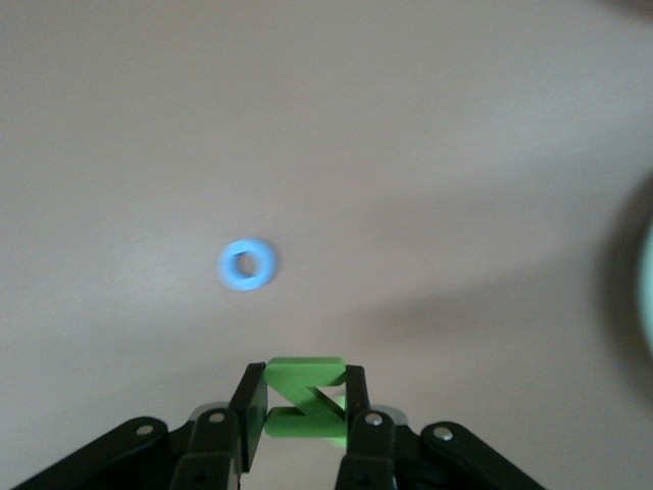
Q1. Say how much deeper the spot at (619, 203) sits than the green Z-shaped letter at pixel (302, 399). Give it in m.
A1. 0.088

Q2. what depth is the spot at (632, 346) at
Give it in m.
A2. 0.238

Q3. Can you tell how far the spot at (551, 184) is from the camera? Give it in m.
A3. 0.237

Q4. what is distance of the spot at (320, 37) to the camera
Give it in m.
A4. 0.242

